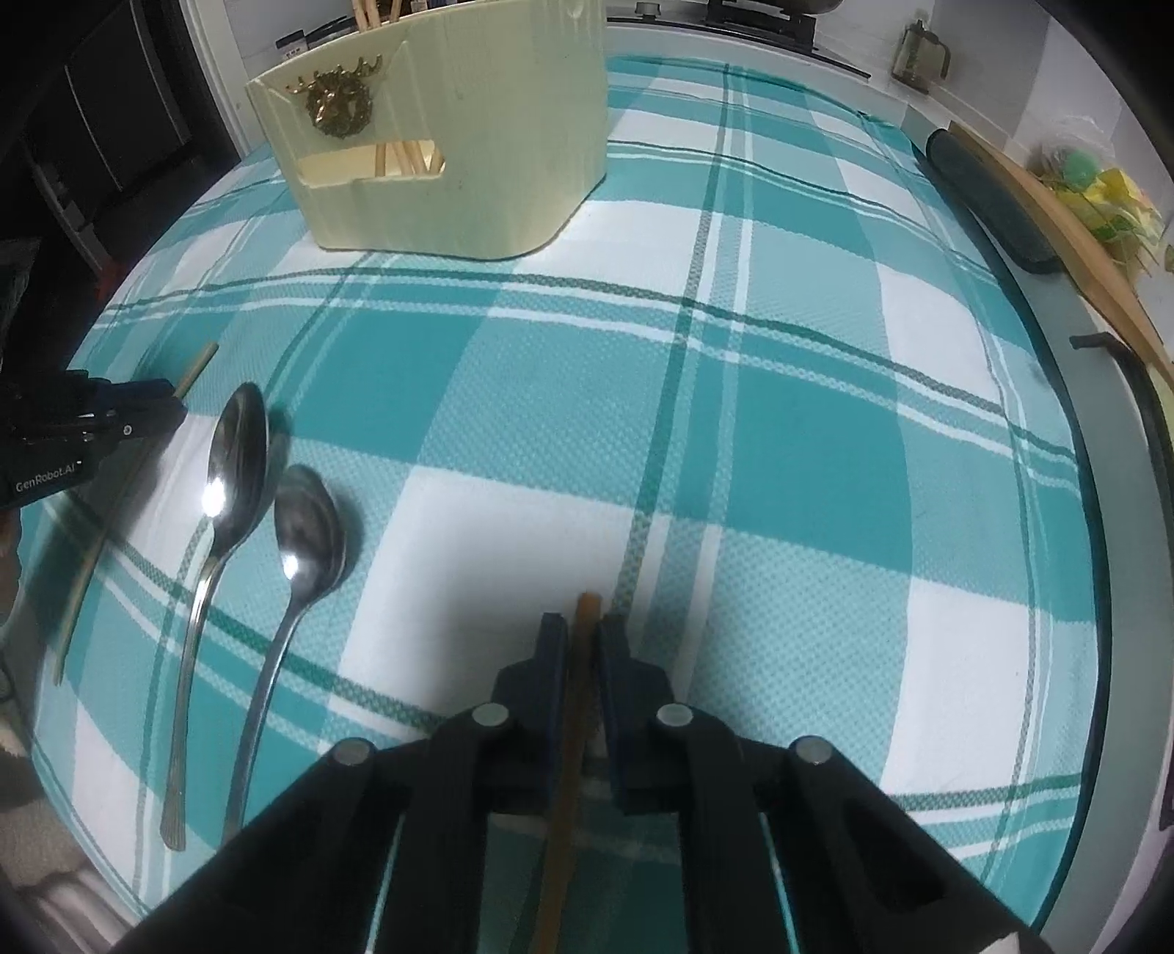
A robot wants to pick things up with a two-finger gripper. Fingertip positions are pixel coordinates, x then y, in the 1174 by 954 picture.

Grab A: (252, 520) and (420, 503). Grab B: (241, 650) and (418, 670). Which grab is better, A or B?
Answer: A

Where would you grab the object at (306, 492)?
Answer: [[271, 541], [384, 539]]

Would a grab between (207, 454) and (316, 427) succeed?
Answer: Yes

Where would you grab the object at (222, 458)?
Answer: [[197, 463], [322, 454]]

